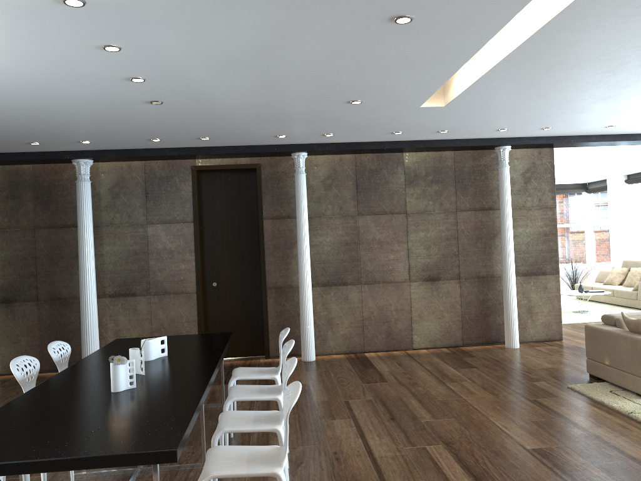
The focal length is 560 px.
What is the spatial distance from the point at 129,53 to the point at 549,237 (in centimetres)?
665

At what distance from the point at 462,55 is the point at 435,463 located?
3.03 meters

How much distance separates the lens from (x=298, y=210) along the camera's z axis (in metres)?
7.73

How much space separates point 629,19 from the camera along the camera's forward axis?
144 inches

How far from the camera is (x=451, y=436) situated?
14.8 ft

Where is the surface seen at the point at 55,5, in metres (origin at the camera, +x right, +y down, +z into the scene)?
(-1.46, -1.30, 3.06)

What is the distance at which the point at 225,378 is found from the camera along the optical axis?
6896mm

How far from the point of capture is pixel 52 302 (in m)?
7.72

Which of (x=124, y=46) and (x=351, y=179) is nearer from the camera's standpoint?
(x=124, y=46)

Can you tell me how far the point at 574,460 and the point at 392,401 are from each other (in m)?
1.98

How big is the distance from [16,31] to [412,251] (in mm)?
5914

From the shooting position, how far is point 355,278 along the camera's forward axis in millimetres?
8067

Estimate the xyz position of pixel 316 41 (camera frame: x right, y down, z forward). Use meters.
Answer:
(-0.03, -1.36, 3.78)

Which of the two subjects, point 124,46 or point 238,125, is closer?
point 124,46

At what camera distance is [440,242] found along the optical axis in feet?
26.8

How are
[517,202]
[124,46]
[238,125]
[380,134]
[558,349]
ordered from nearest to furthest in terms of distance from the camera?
[124,46] < [238,125] < [380,134] < [558,349] < [517,202]

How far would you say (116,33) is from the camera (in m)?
3.49

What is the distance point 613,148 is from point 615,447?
260 inches

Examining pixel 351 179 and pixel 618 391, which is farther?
pixel 351 179

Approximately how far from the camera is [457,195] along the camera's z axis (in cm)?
821

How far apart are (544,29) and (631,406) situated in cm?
345

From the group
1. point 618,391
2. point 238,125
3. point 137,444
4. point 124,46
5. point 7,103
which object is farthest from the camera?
point 238,125

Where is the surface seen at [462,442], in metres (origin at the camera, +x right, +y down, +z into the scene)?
(1.12, 1.59, 4.38)
